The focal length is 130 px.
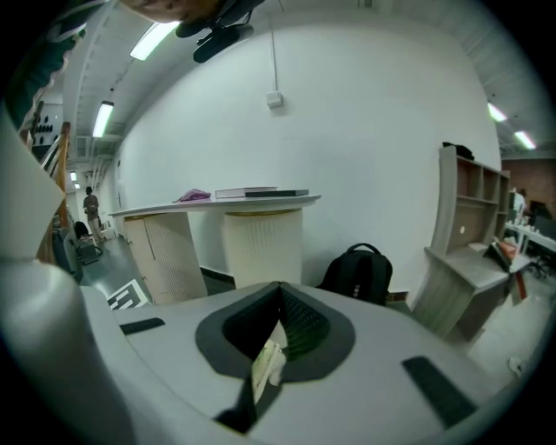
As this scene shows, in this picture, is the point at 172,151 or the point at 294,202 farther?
the point at 172,151

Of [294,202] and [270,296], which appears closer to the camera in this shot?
[270,296]

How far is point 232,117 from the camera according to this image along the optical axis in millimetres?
734

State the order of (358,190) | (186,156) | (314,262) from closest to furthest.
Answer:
(358,190)
(314,262)
(186,156)

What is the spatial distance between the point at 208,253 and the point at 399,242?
1438 mm

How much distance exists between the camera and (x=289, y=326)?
0.085m

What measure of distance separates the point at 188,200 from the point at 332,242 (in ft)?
2.603

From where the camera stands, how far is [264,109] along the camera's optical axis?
663 millimetres

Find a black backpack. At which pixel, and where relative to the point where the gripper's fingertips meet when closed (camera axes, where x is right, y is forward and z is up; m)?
[358, 271], offset (0.367, 0.406, -0.176)

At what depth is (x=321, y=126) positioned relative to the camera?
60.1 centimetres

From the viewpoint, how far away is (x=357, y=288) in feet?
1.901

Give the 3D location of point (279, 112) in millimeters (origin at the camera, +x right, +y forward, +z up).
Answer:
(8, 645, 637)

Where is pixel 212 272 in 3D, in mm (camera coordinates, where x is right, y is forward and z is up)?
(-637, 1148, -505)

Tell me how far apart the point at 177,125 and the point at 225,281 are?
1.557 m

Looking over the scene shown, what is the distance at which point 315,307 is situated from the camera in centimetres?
6.9

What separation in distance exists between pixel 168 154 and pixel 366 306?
5.387 feet

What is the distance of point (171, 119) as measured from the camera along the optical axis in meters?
0.917

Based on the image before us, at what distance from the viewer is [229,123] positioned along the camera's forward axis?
74.9 centimetres
